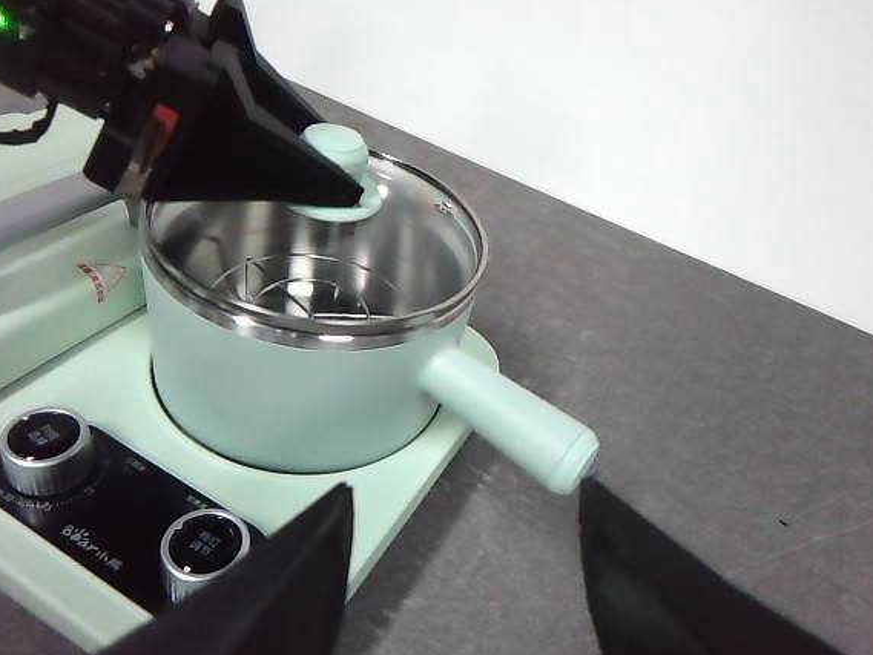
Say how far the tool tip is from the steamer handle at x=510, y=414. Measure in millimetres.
177
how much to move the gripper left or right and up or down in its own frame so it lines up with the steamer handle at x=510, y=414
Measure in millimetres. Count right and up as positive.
[19, -67]
